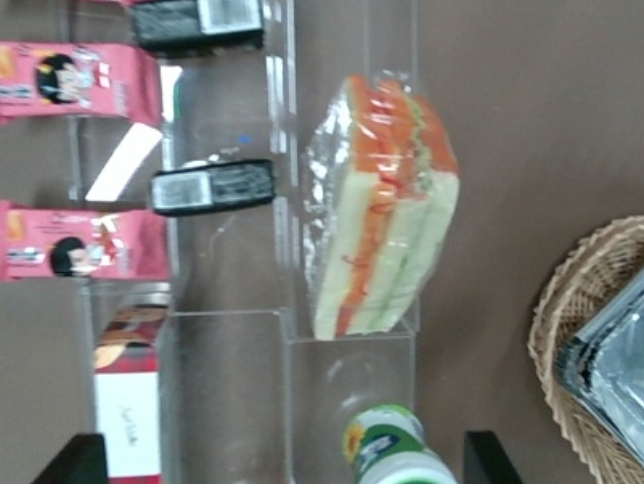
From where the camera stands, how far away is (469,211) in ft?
1.70

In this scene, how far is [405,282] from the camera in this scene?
0.31 meters

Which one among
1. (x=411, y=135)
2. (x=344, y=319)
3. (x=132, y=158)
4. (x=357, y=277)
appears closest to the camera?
(x=411, y=135)

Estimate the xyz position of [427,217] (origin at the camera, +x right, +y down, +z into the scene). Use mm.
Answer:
(46, -11, 269)

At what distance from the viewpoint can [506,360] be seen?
21.49 inches

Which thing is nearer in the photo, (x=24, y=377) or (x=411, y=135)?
(x=411, y=135)

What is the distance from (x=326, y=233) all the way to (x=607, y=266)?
328mm

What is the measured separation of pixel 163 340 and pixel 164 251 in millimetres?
64

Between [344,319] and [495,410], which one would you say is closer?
[344,319]

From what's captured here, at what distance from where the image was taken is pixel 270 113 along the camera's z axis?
490 mm

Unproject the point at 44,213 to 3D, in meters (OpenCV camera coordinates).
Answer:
(-0.192, -0.020, 0.427)

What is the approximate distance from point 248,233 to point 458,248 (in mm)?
177

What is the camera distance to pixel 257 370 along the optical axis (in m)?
0.53

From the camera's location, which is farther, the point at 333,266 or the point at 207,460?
the point at 207,460

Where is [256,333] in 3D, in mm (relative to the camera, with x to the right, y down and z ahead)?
(-55, 77, 521)

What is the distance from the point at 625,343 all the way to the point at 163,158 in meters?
0.40

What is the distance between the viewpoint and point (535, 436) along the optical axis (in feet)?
1.84

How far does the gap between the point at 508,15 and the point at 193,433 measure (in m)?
0.43

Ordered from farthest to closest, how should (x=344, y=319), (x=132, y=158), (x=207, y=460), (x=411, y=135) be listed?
(x=207, y=460) > (x=132, y=158) > (x=344, y=319) > (x=411, y=135)

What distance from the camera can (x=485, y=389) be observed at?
549 millimetres

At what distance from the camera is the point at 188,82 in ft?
1.58

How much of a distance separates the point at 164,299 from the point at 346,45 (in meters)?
0.25

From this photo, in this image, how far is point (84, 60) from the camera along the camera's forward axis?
1.347ft
